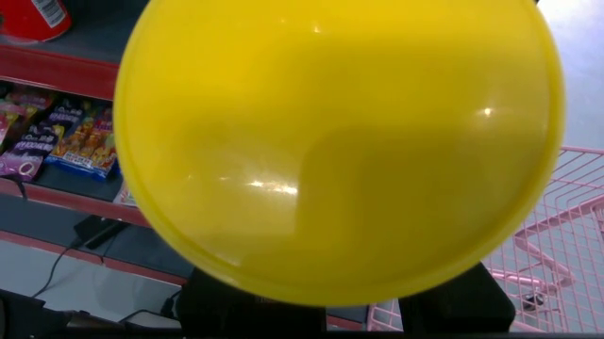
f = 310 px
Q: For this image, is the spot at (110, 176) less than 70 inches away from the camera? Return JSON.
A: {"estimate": true}
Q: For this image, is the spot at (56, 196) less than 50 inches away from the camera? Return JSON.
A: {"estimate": true}
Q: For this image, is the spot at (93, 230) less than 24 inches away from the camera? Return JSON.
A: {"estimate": false}
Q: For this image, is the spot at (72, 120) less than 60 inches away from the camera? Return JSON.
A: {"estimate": true}
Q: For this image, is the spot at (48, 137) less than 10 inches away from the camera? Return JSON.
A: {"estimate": false}
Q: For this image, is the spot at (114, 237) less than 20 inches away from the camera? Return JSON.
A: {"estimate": false}
